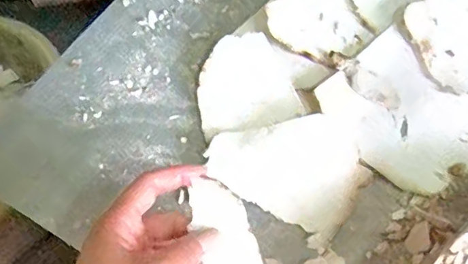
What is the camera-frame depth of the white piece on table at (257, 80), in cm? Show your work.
Edge pixels: (201, 128), (301, 101)
True span across the line of sight ≈ 9.6 cm
Apparent span = √((301 − 201)² + (128 − 101)²) = 104 px
Focal length ≈ 490 px
Distance from the camera = focal length × true span ÷ apparent span = 490 × 9.6 ÷ 104 = 45.2 cm
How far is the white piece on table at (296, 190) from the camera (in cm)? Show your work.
Edge pixels: (216, 135), (341, 224)
True span across the line of sight ≈ 13.0 cm
Apparent span = √((341 − 216)² + (224 − 135)²) = 153 px
Distance from the camera = focal length × true span ÷ apparent span = 490 × 13.0 ÷ 153 = 41.6 cm
